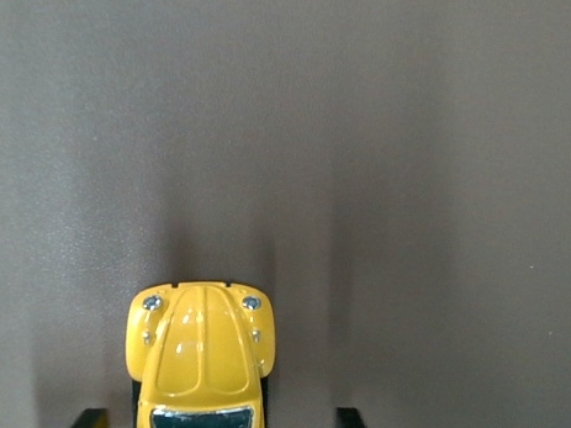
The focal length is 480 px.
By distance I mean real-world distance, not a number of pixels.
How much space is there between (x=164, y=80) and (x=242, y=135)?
0.031m

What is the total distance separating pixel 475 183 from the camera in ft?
0.593

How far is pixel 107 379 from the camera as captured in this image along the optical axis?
0.516ft

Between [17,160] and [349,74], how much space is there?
0.380 ft

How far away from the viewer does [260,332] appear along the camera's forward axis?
0.148m

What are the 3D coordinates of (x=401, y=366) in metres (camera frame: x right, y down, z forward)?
(0.043, 0.057, 0.176)

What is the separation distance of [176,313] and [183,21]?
0.096 metres

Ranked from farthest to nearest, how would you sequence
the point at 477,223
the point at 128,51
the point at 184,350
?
1. the point at 477,223
2. the point at 128,51
3. the point at 184,350

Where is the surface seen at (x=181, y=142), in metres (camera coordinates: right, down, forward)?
(-0.035, -0.024, 0.161)

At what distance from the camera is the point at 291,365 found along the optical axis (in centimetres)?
16.9

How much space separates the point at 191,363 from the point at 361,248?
0.239 feet

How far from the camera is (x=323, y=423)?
17.1cm

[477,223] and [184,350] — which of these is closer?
[184,350]

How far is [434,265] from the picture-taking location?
0.178 metres

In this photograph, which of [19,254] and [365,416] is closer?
[19,254]

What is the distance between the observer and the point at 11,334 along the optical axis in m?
0.151

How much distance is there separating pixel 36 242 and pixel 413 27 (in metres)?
0.150

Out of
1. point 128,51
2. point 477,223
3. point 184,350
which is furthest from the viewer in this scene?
point 477,223

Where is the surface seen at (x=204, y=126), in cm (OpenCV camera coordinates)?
(-2.8, -3.0, 16.3)

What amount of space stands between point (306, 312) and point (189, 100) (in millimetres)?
84

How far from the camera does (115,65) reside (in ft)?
0.516

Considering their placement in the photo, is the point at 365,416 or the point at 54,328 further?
the point at 365,416

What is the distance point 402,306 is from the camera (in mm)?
176
